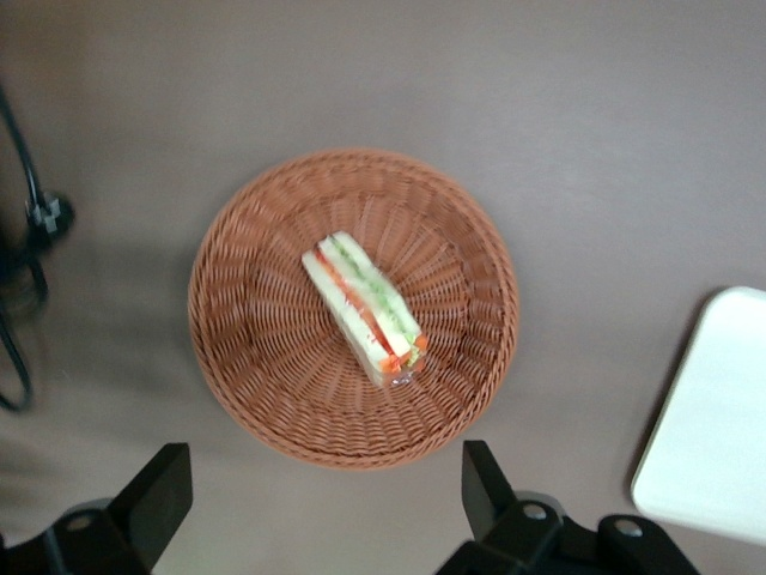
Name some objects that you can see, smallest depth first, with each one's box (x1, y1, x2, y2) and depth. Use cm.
1. wrapped sandwich: [302, 231, 427, 386], 38.0 cm
2. brown wicker basket: [189, 149, 518, 468], 46.0 cm
3. white rectangular tray: [632, 288, 766, 544], 51.0 cm

